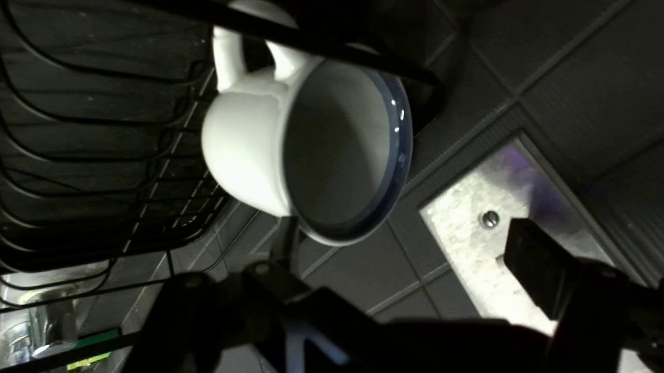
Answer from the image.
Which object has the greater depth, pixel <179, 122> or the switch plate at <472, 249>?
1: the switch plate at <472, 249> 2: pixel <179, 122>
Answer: 2
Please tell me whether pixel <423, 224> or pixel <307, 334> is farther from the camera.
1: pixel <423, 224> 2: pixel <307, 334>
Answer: 1
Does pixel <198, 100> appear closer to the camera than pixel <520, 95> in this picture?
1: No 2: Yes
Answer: 1
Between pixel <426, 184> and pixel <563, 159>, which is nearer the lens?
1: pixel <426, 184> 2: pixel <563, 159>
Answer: 2
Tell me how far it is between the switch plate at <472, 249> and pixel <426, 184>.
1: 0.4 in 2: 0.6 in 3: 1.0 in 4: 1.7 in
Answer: 4
